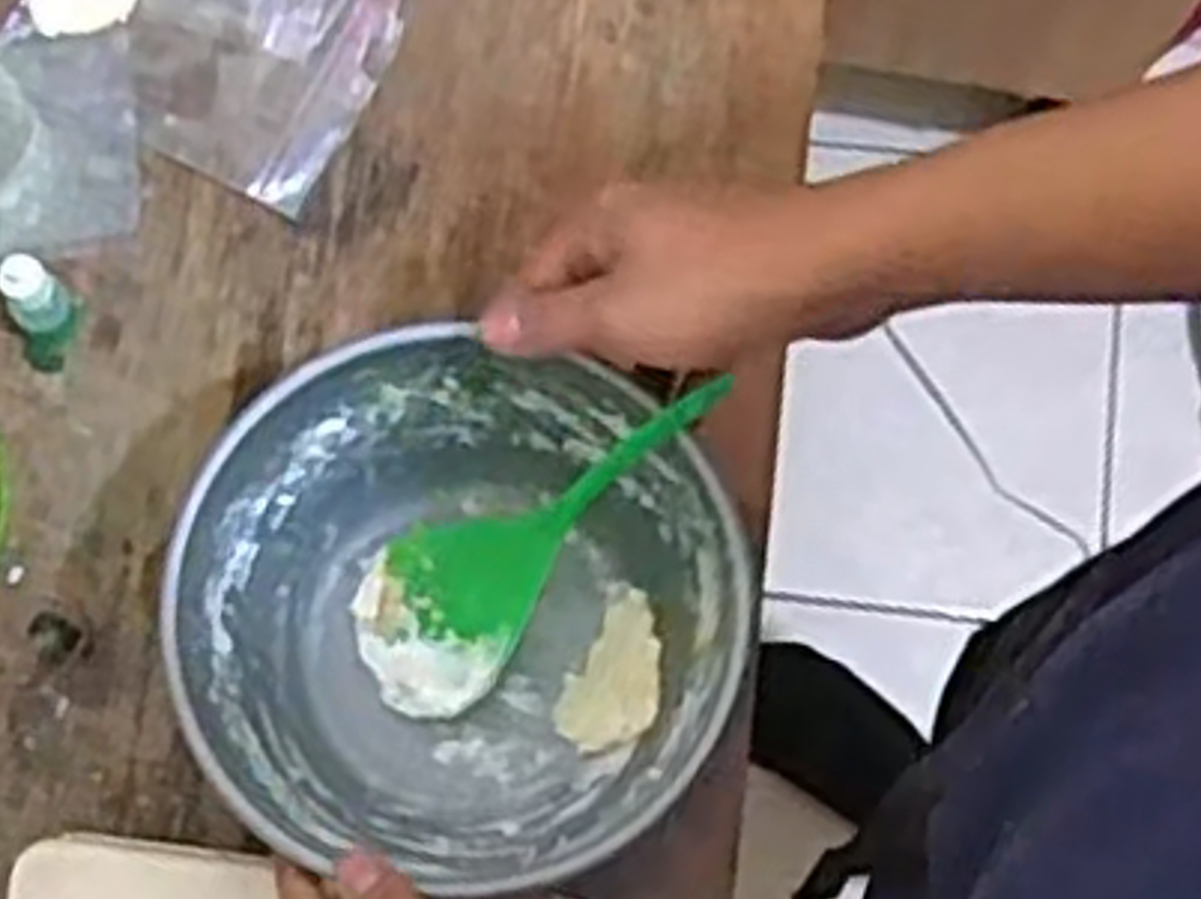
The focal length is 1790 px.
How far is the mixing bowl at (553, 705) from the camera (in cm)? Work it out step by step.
Opposite edges: (157, 611), (758, 611)
Real span ~ 22.0 cm
Apparent span = 758 - 157 = 601 px
Depth = focal length * real span / apparent span = 1790 * 22.0 / 601 = 65.5 cm
